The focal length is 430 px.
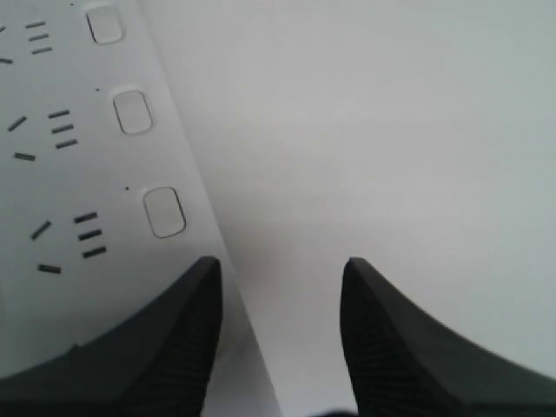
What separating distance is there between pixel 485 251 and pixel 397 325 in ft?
0.43

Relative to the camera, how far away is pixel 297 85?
0.682ft

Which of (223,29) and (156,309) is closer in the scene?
(156,309)

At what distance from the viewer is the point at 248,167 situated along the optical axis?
191mm

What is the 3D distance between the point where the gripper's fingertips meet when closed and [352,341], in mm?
22

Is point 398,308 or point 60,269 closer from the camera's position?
point 398,308

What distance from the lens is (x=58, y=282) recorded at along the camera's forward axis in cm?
13.2

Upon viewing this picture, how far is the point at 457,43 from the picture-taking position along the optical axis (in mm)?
228

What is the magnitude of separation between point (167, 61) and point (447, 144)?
14.0 centimetres

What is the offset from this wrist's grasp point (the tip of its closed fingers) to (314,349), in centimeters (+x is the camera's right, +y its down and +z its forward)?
(1.3, 2.9, 5.0)

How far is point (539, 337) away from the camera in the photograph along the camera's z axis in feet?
0.60

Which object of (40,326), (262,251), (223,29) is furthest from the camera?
(223,29)

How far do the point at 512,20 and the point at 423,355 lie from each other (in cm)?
23.2

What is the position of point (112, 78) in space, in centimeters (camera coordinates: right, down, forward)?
(-6.2, -4.2, 16.2)

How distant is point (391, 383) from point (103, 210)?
0.345 feet

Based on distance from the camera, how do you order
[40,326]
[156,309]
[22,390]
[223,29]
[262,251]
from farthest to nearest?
[223,29] → [262,251] → [40,326] → [156,309] → [22,390]

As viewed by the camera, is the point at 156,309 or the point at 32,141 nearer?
the point at 156,309

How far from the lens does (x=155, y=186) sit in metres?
0.15

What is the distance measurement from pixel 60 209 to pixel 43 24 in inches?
3.02

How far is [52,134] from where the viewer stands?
150 mm

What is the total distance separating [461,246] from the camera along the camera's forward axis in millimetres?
191

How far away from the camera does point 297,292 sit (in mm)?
176

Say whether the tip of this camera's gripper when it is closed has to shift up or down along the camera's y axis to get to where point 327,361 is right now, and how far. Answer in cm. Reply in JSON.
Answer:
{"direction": "down", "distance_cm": 3.4}

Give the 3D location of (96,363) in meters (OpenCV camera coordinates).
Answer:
(-0.027, 0.026, 0.064)

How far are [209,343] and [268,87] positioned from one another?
134 mm

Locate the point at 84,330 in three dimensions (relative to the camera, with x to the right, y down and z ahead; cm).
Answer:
(-5.7, 4.2, 12.8)

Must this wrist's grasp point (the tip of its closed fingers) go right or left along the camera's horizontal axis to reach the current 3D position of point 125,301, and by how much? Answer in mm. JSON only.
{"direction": "left", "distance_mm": 48}
